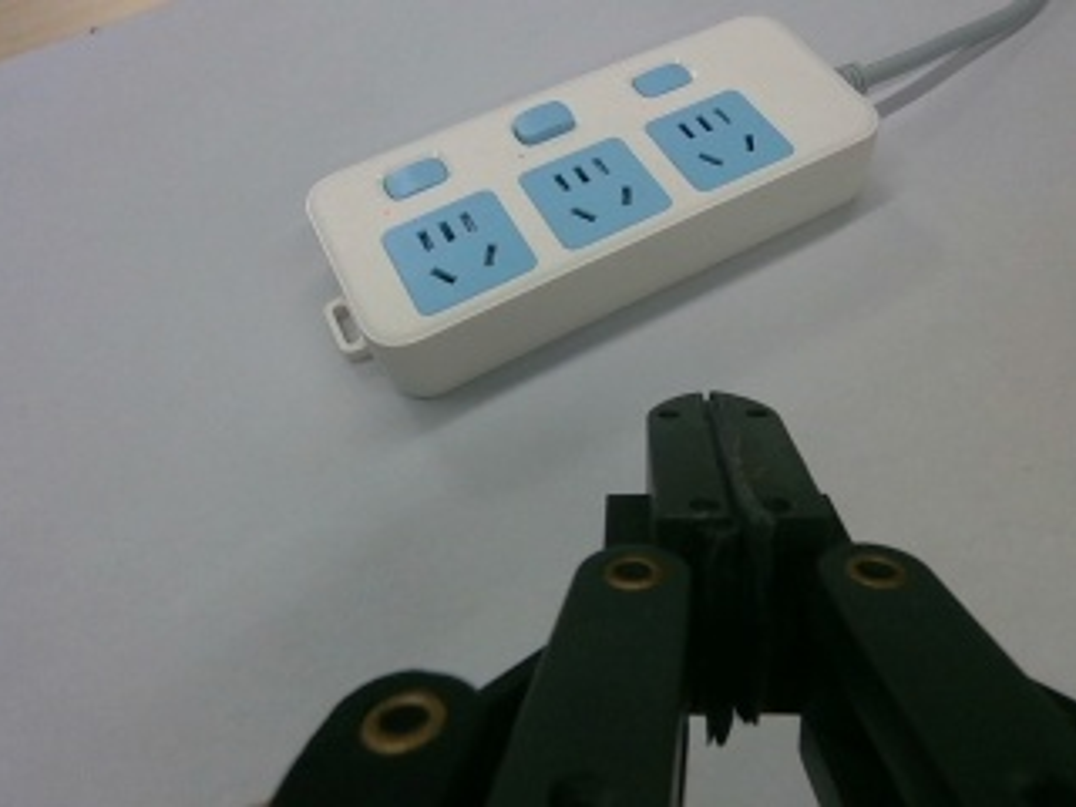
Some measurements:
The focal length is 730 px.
Let's figure out how wide the white power strip is. I need it in metres.
0.071 m
length the white power strip please
I need it in metres.
0.177 m
